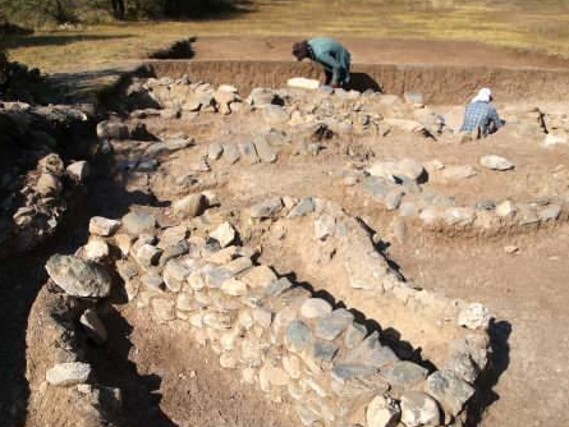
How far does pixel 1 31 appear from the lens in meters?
16.0

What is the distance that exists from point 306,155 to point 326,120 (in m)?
1.51

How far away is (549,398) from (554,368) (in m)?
0.34

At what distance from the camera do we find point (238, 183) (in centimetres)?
683

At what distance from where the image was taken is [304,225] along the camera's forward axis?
574 cm

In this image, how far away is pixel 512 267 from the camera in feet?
19.4

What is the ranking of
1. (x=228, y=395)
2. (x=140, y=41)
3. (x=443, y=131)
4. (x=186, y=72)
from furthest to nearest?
(x=140, y=41)
(x=186, y=72)
(x=443, y=131)
(x=228, y=395)

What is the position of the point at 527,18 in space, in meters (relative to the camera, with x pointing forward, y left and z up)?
(21.41, -8.74, 7.04)

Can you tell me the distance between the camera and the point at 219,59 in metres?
12.8

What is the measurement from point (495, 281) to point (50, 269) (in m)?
4.04

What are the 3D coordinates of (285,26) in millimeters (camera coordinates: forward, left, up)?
(19714, -32, 6335)

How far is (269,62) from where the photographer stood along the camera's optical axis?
489 inches

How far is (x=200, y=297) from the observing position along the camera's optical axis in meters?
4.65

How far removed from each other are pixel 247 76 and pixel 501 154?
228 inches

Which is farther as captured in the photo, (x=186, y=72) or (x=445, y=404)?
(x=186, y=72)

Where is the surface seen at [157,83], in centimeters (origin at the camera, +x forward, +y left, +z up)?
(1073, 235, 241)

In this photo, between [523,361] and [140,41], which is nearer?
[523,361]

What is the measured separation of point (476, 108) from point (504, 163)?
1809mm

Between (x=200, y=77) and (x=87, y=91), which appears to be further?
(x=200, y=77)

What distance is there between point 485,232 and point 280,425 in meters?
3.27

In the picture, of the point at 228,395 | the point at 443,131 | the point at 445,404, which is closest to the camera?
the point at 445,404

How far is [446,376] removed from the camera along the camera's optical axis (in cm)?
375

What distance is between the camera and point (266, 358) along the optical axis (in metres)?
4.28
